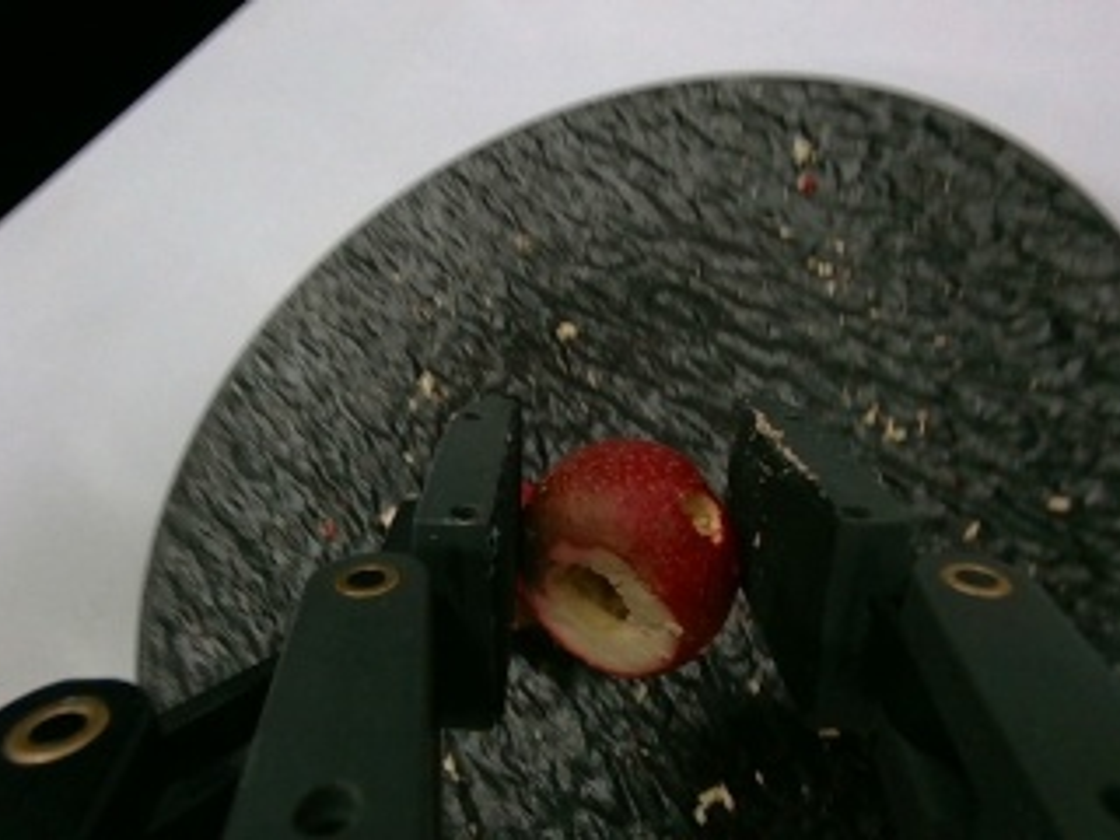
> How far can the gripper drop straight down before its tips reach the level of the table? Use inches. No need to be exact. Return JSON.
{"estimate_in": 2}
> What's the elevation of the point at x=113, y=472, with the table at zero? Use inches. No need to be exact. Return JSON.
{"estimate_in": 0}
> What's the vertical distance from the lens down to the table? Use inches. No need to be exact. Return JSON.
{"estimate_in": 5}
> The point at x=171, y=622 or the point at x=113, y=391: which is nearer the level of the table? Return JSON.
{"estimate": "point at x=113, y=391"}
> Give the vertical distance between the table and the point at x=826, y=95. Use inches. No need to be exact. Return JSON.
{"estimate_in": 1}
